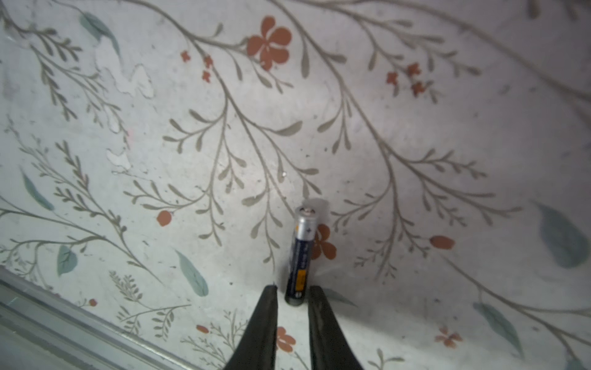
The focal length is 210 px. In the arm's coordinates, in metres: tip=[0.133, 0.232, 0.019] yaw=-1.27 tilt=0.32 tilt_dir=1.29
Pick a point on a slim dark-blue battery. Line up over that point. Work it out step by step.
Slim dark-blue battery: pixel (302, 253)
Where the gripper would land: (291, 298)
Gap right in the image ≈ 0.005 m
Gap up in the image ≈ 0.024 m
Image right, in the arm's axes = (cos(yaw), sin(yaw)) = (cos(-1.27), sin(-1.27)) = (0.296, -0.955)
Image up, in the arm's axes = (-sin(yaw), cos(yaw)) = (0.955, 0.296)
Move = gap right × image right + gap up × image up = 0.005 × (0.296, -0.955) + 0.024 × (0.955, 0.296) = (0.024, 0.002) m
New position = tip + move = (0.133, 0.232) + (0.024, 0.002) = (0.157, 0.234) m
Length of the move = √(0.024² + 0.002²) = 0.024 m
Lined up before moving (within 0.02 m)? 0.024 ≥ 0.02, so no
